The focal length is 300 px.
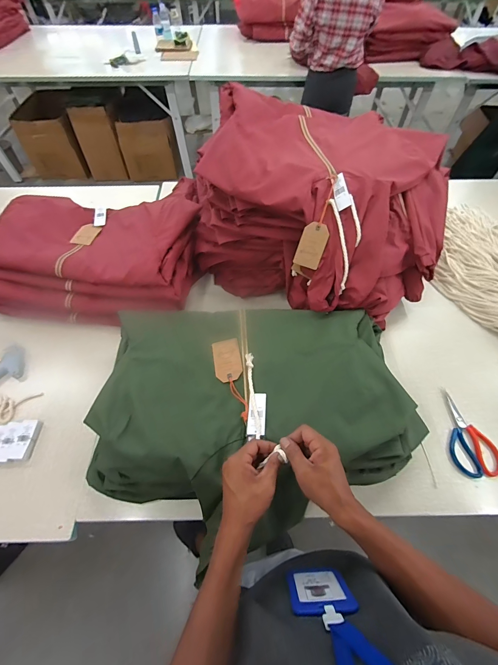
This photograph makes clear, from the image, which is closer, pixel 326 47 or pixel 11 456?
pixel 11 456

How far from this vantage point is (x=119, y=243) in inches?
30.80

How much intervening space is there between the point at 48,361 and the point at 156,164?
2.085 meters

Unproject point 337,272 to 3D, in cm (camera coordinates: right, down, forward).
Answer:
(20.3, -13.8, 67.8)

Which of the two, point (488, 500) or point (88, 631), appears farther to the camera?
point (88, 631)

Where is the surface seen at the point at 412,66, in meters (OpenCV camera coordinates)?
(1.067, -1.737, 1.939)

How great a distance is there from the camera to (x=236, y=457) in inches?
16.73

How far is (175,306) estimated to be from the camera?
0.774 meters

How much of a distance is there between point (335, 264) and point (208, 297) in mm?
378

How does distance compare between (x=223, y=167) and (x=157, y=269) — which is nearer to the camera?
(x=223, y=167)

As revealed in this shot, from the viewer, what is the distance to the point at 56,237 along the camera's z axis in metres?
0.805

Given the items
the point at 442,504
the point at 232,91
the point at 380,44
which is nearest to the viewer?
the point at 442,504

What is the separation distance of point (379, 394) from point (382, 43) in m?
2.445

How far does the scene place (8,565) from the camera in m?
1.160

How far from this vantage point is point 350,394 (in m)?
0.563

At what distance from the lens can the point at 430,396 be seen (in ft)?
2.384

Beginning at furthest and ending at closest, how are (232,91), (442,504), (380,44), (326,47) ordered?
(380,44) > (326,47) > (232,91) > (442,504)

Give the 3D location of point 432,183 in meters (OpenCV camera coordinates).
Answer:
(0.477, -0.387, 0.770)

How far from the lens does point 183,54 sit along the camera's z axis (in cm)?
201.3

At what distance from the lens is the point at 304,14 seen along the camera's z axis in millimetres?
1493

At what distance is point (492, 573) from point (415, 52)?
9.322 ft

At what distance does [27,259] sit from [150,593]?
3.986ft

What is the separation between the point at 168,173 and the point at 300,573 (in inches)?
103.62
